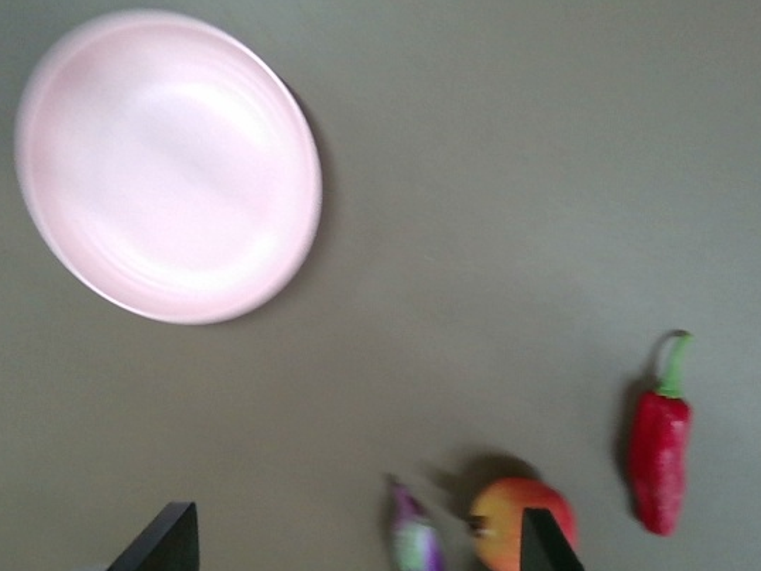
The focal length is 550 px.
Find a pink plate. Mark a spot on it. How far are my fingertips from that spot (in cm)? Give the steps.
Where the fingertips would meet: pixel (360, 538), depth ≈ 16.4 cm
Pink plate: pixel (169, 170), depth ≈ 38.3 cm
Ahead = object depth - fingertip depth = 38.3 - 16.4 = 21.9 cm
Right of the fingertips ≈ -14.8 cm
Down from the fingertips ≈ -17.5 cm
Distance = √(ahead² + right² + down²) = √(21.9² + (-14.8)² + (-17.5)²) = 31.7 cm
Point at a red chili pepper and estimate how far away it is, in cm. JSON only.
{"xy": [662, 424], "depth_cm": 40.8}
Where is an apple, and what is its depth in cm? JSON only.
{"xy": [495, 515], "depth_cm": 41.2}
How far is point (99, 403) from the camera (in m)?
0.445
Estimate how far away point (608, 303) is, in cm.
41.7
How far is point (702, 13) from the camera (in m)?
0.357
